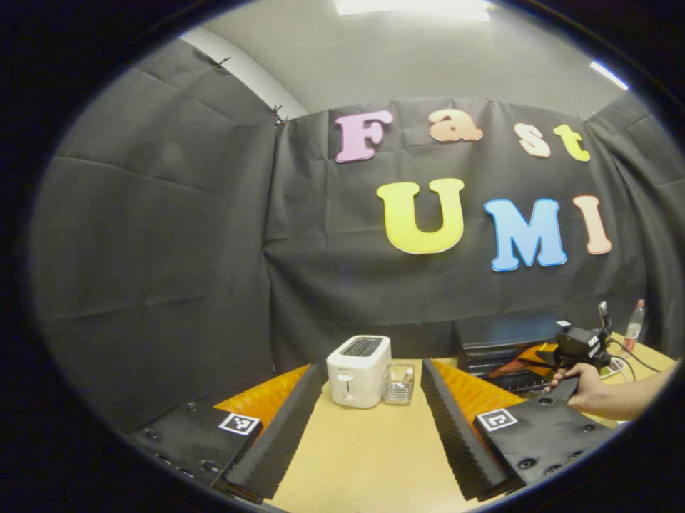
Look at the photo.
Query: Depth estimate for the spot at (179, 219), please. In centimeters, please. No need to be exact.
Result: It's roughly 61 cm from the lens.
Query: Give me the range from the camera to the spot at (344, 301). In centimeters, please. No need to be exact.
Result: It's about 92 cm away.
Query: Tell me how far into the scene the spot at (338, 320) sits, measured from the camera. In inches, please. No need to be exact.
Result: Approximately 36 in.
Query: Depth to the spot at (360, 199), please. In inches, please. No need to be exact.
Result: Roughly 38 in.
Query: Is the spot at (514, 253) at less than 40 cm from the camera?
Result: nope
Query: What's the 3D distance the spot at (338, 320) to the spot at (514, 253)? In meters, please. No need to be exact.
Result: ~0.79 m
